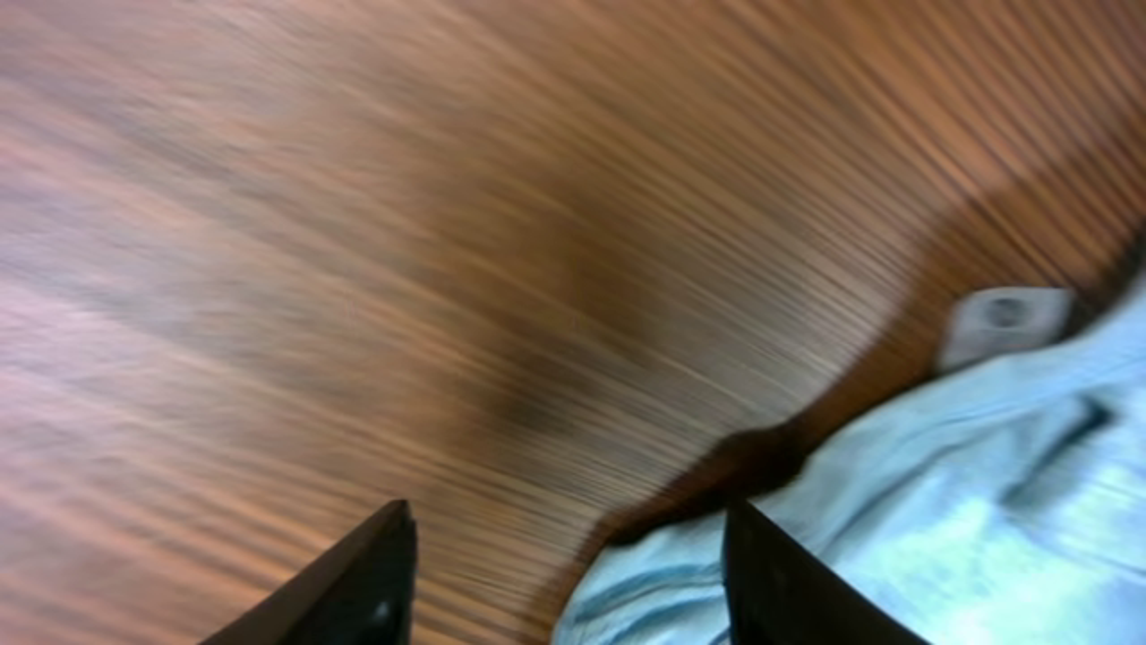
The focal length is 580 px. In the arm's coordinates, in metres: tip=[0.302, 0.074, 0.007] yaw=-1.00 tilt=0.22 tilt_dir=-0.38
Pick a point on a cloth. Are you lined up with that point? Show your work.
Cloth: pixel (964, 502)
Going straight down, the gripper lands at: (550, 460)
Gap right in the picture ≈ 0.099 m
Gap up in the picture ≈ -0.020 m
Picture right, in the arm's axes = (cos(yaw), sin(yaw)) = (cos(-1.00), sin(-1.00)) = (0.540, -0.841)
Picture up, in the arm's axes = (-sin(yaw), cos(yaw)) = (0.841, 0.540)
Move = gap right * picture right + gap up * picture up = 0.099 * (0.540, -0.841) + (-0.020) * (0.841, 0.540) = (0.037, -0.094) m
New position = tip + move = (0.302, 0.074) + (0.037, -0.094) = (0.339, -0.020) m
Distance to move = sqrt(0.037^2 + (-0.094)^2) = 0.101 m
Lined up (within 0.02 m)? 0.101 >= 0.02, so no
